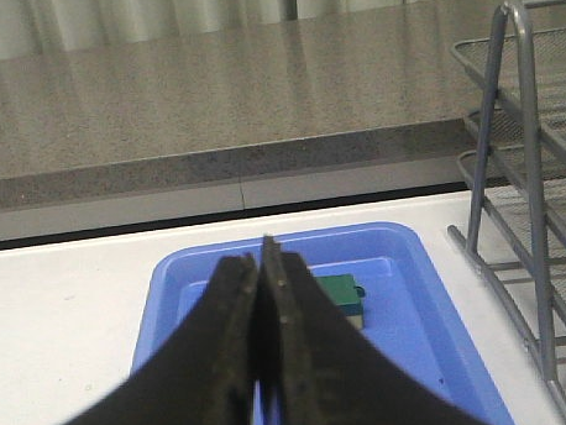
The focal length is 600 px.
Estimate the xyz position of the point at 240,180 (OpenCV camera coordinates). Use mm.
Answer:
(-51, -37, 720)

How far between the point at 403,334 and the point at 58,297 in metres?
0.355

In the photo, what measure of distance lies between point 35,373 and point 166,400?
53.0cm

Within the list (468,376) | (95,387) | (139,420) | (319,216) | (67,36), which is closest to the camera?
(139,420)

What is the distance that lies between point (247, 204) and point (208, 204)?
0.048m

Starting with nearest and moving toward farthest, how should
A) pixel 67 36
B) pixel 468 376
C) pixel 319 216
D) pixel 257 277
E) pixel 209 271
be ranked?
pixel 257 277, pixel 468 376, pixel 209 271, pixel 319 216, pixel 67 36

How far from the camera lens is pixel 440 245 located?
2.111ft

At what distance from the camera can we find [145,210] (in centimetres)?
73.5

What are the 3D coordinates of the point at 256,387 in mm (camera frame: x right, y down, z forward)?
(-5, 30, 109)

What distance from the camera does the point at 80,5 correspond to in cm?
120.4

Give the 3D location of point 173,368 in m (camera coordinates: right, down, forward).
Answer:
(-0.014, 0.020, 0.080)

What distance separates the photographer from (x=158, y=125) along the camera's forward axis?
2.583 feet

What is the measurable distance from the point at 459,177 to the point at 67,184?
466mm

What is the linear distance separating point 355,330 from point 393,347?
444 mm

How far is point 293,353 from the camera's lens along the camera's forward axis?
83mm

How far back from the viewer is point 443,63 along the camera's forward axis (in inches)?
34.48

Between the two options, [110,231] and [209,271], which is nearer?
[209,271]

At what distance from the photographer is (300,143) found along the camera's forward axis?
2.280ft

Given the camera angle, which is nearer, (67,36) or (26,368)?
(26,368)

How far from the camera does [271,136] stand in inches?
27.87

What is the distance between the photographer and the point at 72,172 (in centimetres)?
69.6

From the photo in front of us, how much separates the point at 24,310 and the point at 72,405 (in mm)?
163
